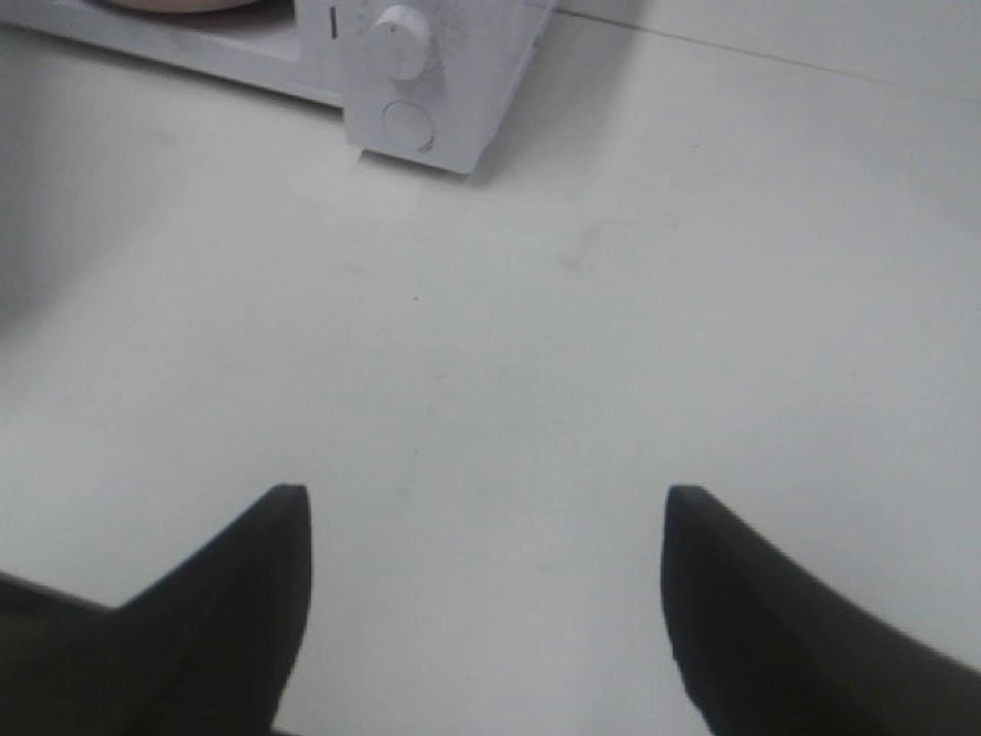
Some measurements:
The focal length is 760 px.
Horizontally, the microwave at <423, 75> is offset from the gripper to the left.
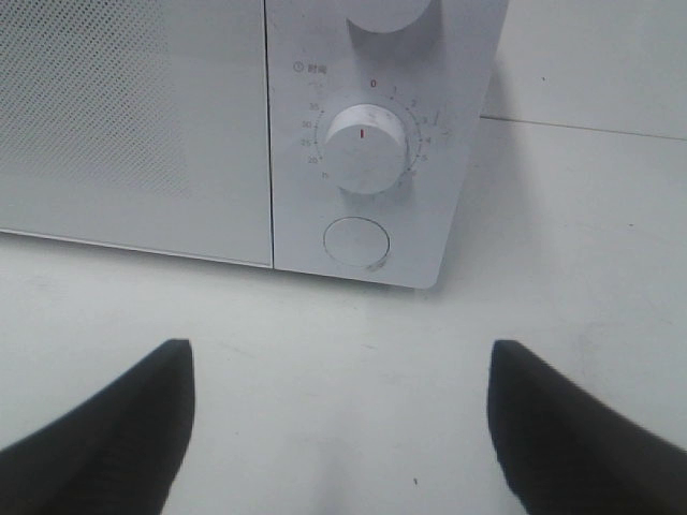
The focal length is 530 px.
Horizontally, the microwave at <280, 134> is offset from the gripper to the left.
